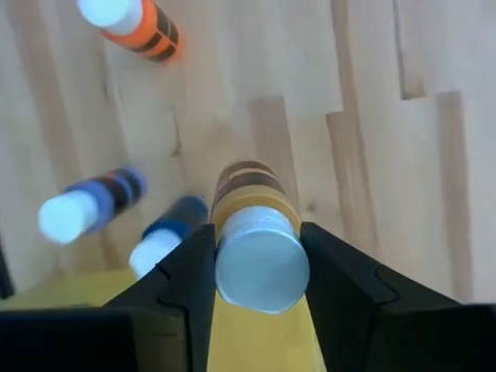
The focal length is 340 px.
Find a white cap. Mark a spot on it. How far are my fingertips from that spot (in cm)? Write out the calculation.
Where the fingertips would meet: at (265, 240), depth: about 10.9 cm
White cap: at (70, 211), depth: about 19.1 cm
Forward = object depth - fingertip depth = 19.1 - 10.9 = 8.2 cm
Right of the fingertips: about -10.3 cm
Down from the fingertips: about -0.3 cm
Straight-line distance = sqrt(forward^2 + right^2 + down^2) = sqrt(8.2^2 + (-10.3)^2 + (-0.3)^2) = 13.2 cm
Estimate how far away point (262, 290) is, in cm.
9.6
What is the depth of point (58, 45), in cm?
27.1
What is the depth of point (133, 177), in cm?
27.0
